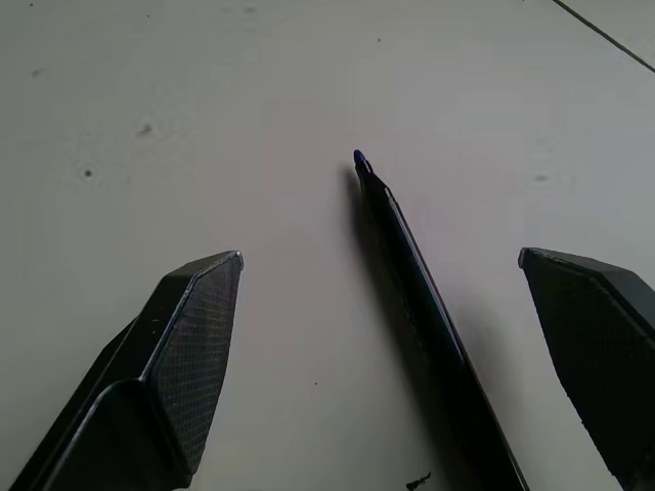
* **sensor-to-point at 442,308 distance:** 0.10m
* **closer to camera (the point at 359,349 vs the point at 632,373):** the point at 632,373
* **depth of the marker at 420,308:** 0.10m
* **distance from camera to the point at 618,462:** 0.07m
